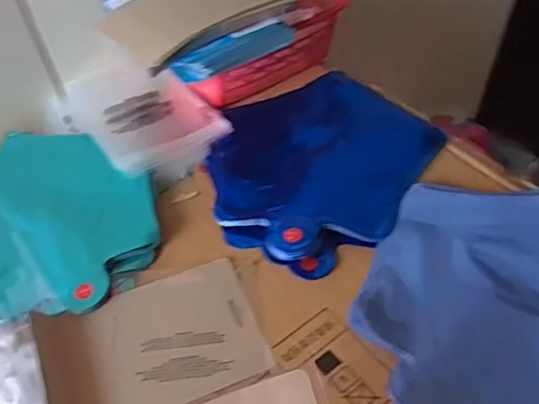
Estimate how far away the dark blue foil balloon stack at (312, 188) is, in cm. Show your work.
Edges: (341, 72), (239, 250)
True span: about 21.0 cm
Span in pixels = sqrt((341 - 239)^2 + (250 - 72)^2) = 205 px
Focal length: about 540 px
Distance from the camera = focal length * true span / span in pixels = 540 * 21.0 / 205 = 55.3 cm
